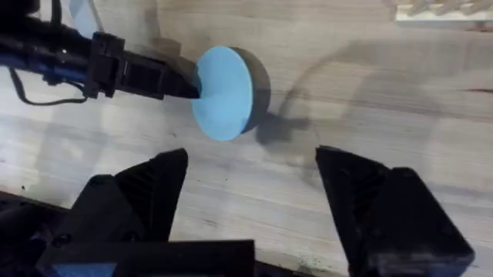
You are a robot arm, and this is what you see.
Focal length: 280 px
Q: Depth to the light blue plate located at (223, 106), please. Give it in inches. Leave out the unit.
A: 13.7
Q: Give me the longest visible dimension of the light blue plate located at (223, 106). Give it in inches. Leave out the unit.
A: 4.4
